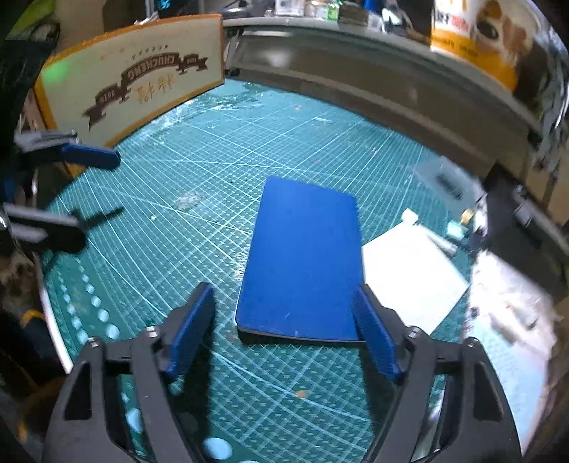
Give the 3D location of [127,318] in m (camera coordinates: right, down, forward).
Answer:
(-0.097, 0.054, 0.107)

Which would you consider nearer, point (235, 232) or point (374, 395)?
point (374, 395)

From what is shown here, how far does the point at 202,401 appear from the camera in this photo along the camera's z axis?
0.09 metres

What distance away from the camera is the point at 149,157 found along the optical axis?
0.21m

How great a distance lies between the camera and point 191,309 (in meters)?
0.09

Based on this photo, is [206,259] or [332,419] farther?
[206,259]

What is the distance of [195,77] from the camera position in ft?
0.98

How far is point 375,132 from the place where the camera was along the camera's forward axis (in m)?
0.27

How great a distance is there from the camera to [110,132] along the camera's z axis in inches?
8.15

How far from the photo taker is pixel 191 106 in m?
0.30

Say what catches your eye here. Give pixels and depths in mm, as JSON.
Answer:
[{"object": "white card", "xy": [411, 274], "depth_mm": 139}, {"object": "block", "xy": [303, 259], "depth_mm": 134}]

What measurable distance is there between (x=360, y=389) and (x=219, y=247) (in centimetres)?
12.3

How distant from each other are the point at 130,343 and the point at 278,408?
7.6cm

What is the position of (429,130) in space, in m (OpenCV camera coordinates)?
(0.235, -0.162, 0.281)

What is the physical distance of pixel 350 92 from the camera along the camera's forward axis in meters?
0.33

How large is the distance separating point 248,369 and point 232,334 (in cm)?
2.2

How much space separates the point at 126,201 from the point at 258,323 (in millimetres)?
160

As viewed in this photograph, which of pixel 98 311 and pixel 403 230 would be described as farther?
pixel 403 230
